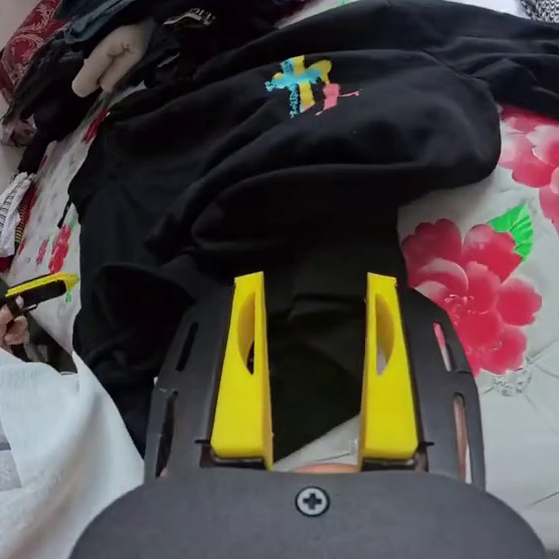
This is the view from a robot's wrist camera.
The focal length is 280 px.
Query: If I'm looking through this camera, how far away is point (394, 238)? Reply in plain English.
Result: Along the camera's viewing axis, point (394, 238) is 0.247 meters out.
Query: What's the depth of point (137, 231) in this frame? Reply in plain English.
Result: The distance from the camera to point (137, 231) is 0.390 meters.
Query: Estimate the camera's range to point (463, 173). Reply in plain English.
Result: The distance from the camera to point (463, 173) is 0.216 meters.
Query: Please tell me whether point (323, 33) or point (334, 388) is farther from the camera. Reply in plain English.
Result: Of point (323, 33) and point (334, 388), the one farther from the camera is point (323, 33).
Query: Give the depth of point (97, 213) relative to the camera. Reply in plain English.
Result: The distance between the lens and point (97, 213) is 0.461 meters.
